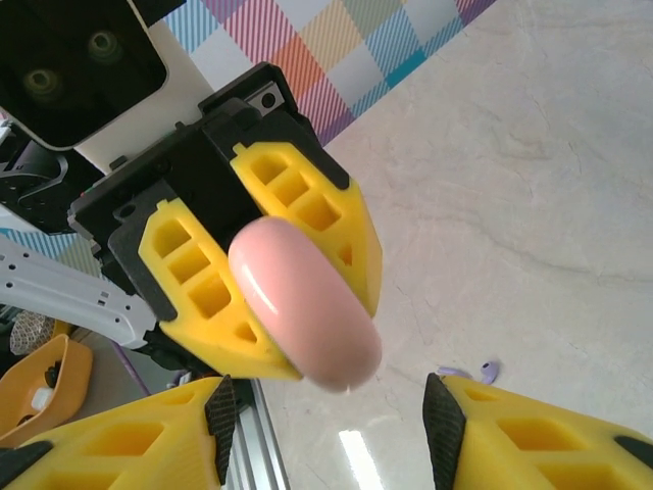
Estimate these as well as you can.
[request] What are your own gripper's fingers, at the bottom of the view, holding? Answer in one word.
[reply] Nothing
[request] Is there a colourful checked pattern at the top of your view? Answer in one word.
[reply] Yes
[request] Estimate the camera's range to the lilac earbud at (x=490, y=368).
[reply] 38.6cm.
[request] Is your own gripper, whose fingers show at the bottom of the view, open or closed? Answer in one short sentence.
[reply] My gripper is open.
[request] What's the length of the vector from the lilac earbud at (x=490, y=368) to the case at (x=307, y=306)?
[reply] 35.9cm.
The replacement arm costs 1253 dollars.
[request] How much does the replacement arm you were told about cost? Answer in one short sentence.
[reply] The replacement arm costs 1253 dollars.
